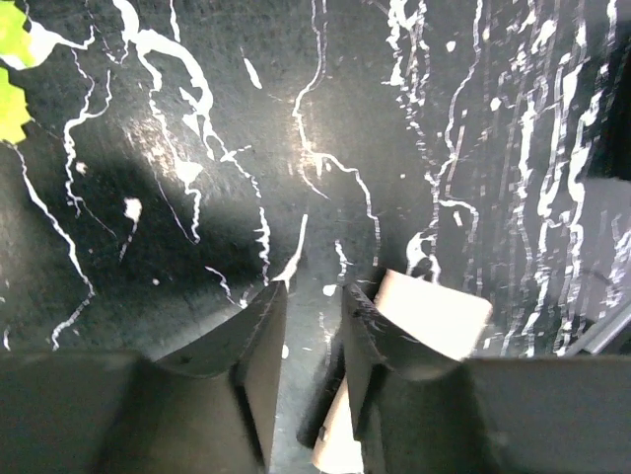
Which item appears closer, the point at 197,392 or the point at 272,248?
the point at 197,392

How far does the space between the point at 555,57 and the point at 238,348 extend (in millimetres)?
253

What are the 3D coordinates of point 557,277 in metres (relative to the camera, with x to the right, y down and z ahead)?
(0.199, 0.031, 0.316)

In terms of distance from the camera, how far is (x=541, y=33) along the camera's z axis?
0.699 ft

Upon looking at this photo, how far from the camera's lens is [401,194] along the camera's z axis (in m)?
0.185

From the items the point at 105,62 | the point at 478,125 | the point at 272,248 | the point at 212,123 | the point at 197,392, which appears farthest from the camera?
the point at 478,125

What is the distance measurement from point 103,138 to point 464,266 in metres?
0.200

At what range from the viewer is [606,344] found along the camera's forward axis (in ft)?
1.455

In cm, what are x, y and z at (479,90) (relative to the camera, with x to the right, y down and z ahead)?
(8.4, -7.7, 19.7)

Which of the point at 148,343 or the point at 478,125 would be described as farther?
the point at 478,125

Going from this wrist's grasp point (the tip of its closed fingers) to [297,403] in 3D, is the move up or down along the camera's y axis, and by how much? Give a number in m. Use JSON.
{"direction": "down", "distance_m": 0.059}

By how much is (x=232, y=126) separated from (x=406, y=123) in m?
0.084

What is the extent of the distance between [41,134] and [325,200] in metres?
0.098

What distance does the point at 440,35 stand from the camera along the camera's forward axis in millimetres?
171

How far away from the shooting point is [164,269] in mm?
131

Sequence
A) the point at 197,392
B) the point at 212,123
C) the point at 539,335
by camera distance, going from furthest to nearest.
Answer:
the point at 539,335, the point at 212,123, the point at 197,392

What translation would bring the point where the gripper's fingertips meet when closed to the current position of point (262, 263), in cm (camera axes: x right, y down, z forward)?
(-1.9, -1.0, 0.3)

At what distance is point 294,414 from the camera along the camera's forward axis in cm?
18.5

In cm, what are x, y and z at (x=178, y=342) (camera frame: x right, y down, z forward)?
(-5.1, 3.7, 14.1)

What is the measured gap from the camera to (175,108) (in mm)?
119

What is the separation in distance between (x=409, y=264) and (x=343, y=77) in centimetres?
10.1

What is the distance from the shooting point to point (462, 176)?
208 mm

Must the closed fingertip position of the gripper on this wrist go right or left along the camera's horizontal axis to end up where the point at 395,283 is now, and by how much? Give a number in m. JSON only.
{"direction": "right", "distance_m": 0.040}

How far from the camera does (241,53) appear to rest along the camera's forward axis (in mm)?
125

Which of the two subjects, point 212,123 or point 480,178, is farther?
point 480,178

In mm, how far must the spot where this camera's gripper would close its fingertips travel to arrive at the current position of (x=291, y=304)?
20

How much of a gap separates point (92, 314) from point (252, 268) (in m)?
0.056
